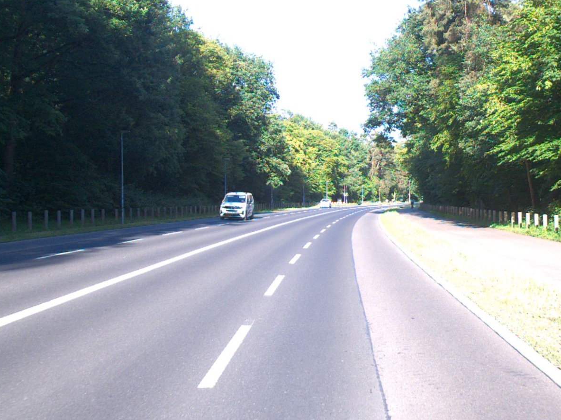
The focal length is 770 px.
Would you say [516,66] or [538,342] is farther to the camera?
[516,66]

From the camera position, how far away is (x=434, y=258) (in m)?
19.3

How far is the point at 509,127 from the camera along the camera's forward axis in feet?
101

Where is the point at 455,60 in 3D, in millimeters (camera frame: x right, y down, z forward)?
(11116, -9107, 47891)

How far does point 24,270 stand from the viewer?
15.6m

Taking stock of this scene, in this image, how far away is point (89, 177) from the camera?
2006 inches

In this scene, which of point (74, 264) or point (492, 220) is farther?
point (492, 220)

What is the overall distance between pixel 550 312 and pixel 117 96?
117ft

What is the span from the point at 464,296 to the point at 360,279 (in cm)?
274

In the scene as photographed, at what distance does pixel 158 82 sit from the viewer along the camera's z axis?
4253 centimetres

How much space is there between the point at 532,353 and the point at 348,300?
13.9 feet

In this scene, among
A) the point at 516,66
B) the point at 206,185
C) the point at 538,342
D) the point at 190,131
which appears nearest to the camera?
the point at 538,342

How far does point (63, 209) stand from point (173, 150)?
18961 mm

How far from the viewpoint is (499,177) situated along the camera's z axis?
44.3 m

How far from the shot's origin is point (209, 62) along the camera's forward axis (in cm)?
6927

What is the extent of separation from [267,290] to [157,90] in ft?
102

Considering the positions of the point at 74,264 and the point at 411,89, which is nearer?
the point at 74,264

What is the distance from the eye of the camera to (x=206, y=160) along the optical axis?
72.1 m

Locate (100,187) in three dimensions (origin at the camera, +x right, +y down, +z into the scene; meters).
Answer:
(-11.58, -1.42, 50.72)

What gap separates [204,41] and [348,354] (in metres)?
66.4

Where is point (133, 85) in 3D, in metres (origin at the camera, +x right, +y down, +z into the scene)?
(-7.28, -5.91, 38.81)

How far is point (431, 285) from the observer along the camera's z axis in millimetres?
13611

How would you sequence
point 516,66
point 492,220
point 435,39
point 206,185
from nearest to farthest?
1. point 516,66
2. point 492,220
3. point 435,39
4. point 206,185
